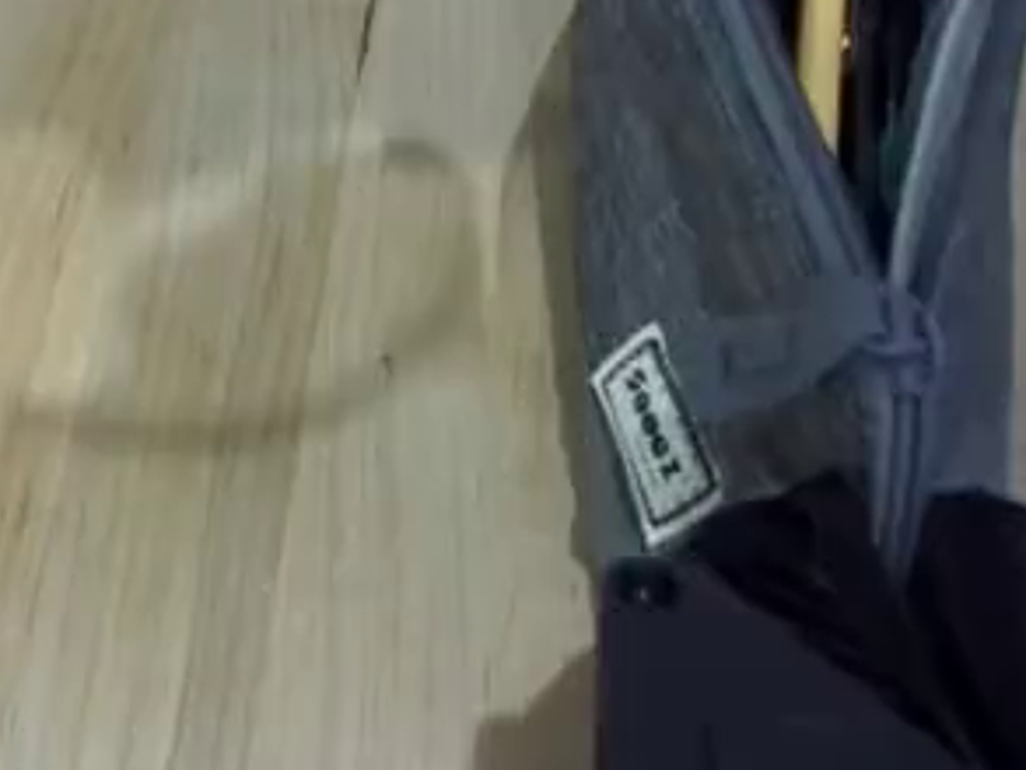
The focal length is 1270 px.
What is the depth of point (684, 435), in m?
0.219
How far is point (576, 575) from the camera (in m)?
0.263
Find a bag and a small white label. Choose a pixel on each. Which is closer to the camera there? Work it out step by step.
Bag: at (789, 264), depth ≈ 20.2 cm
Small white label: at (635, 383), depth ≈ 22.8 cm
Depths: 20.2 < 22.8
Closer: bag
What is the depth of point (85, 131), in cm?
29.4
